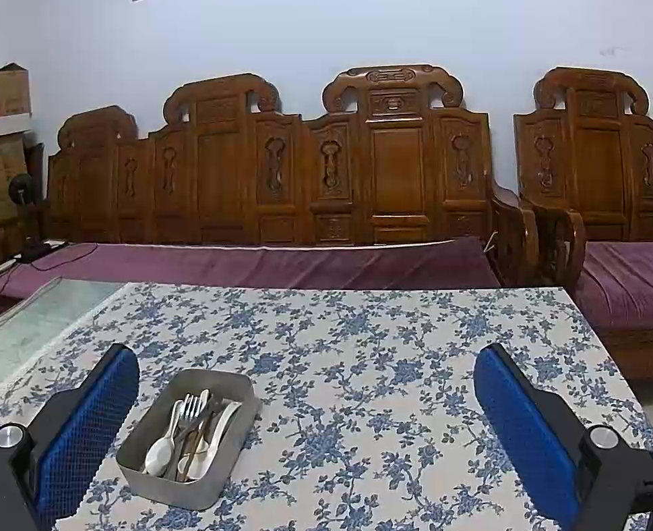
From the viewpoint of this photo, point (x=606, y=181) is 1.30 meters away.
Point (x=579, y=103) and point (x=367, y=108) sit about 0.83 meters from each other.
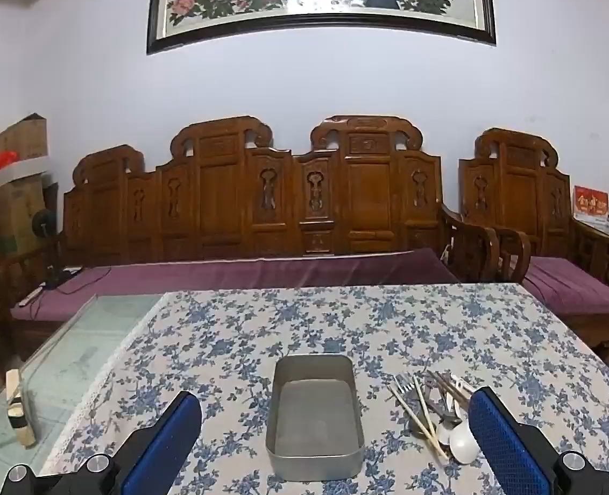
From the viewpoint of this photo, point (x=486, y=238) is 0.96 meters away.
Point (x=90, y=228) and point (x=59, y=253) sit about 0.28 meters from each other.
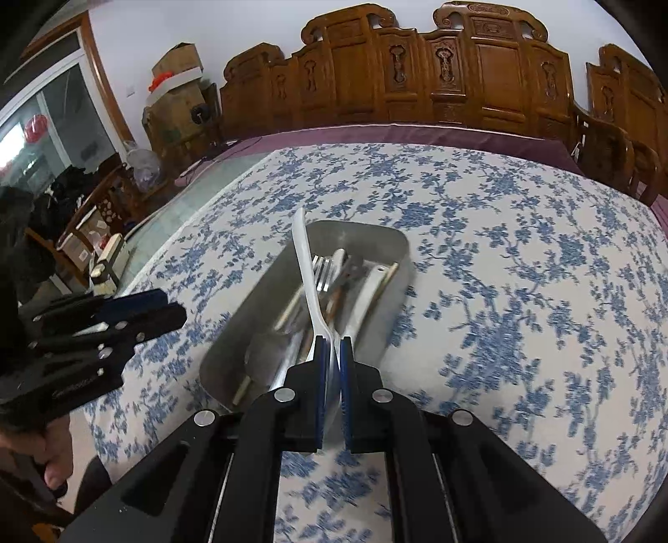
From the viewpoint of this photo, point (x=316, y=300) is 0.15 meters away.
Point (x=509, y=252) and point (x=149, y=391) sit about 0.47 meters from each other.
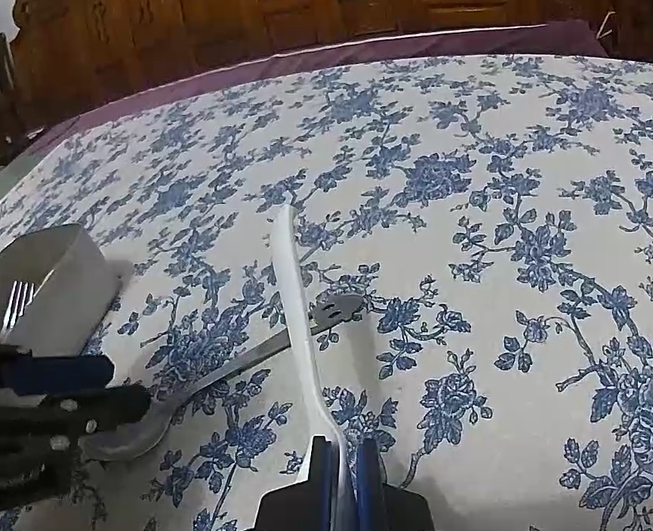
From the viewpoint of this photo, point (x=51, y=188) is 0.58 meters away.
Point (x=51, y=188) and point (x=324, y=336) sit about 0.55 meters from each other.
